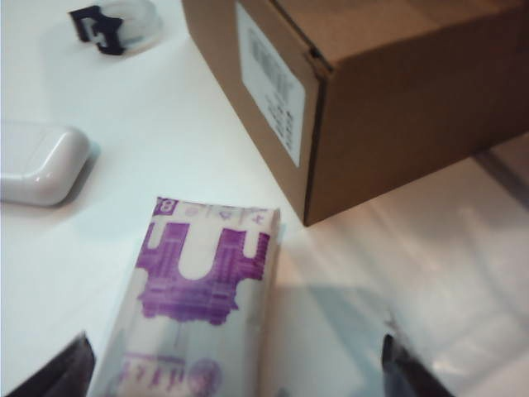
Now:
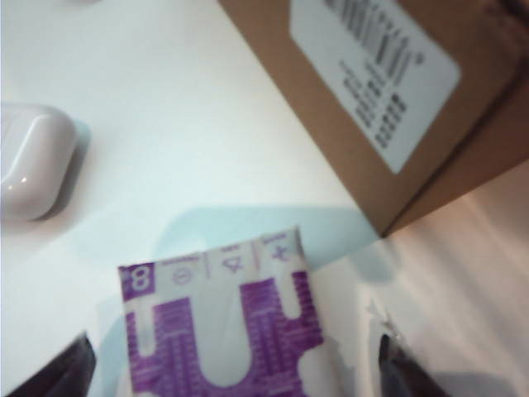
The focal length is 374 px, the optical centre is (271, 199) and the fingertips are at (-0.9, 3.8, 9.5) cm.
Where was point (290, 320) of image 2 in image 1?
[245, 257]
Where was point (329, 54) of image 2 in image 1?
[260, 91]
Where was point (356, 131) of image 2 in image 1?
[278, 142]
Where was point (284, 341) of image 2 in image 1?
[236, 267]
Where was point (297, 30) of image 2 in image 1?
[245, 78]
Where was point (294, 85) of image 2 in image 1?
[249, 118]
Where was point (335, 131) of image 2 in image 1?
[271, 146]
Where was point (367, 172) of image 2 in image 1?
[288, 172]
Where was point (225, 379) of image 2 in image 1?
[190, 274]
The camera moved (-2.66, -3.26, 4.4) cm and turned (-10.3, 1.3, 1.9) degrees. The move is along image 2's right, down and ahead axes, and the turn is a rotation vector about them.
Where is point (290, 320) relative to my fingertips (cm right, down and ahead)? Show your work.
In image 1: (245, 257)
Lens distortion: small
Corrected for the turn = (245, 257) rotated by (10.3, -1.3, -1.9) degrees = (238, 190)
Shift in y = 190 - 320 = -130 px
Pixels from centre = 190 - 199 = -9 px
Depth = (focal length * move down - pixels from centre * move ahead) / shift = (374 * (-3.26) - (-9) * 4.4) / (-130) = (-1219.24 - (-39.6)) / (-130) = -1179.64 / (-130) = 9.1 cm
Right of the camera = (x - centre x) * depth / focal length = (290 - 271) * 9.1 / 374 = 0.5 cm
Down from the camera = (y - centre y) * depth / focal length = (320 - 199) * 9.1 / 374 = 2.9 cm
Offset = (right, down, depth) - fingertips = (0.5, 2.9, 9.1) - (-0.9, 3.8, 9.5) = (1.4, -0.9, -0.4) cm
Between the fingers? yes
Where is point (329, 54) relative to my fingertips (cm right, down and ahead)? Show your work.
In image 1: (260, 91)
Lens distortion: small
Corrected for the turn = (260, 91) rotated by (10.3, -1.3, -1.9) degrees = (245, 14)
Shift in x = 245 - 329 = -84 px
Pixels from centre = 245 - 271 = -26 px
Depth = (focal length * move right - pixels from centre * move ahead) / shift = (374 * (-2.66) - (-26) * 4.4) / (-84) = (-994.84 - (-114.4)) / (-84) = -880.44 / (-84) = 10.5 cm
Right of the camera = (x - centre x) * depth / focal length = (329 - 271) * 10.5 / 374 = 1.6 cm
Down from the camera = (y - centre y) * depth / focal length = (54 - 199) * 10.5 / 374 = -4.1 cm
Offset = (right, down, depth) - fingertips = (1.6, -4.1, 10.5) - (-0.9, 3.8, 9.5) = (2.5, -7.9, 1.0) cm
Between the fingers? no
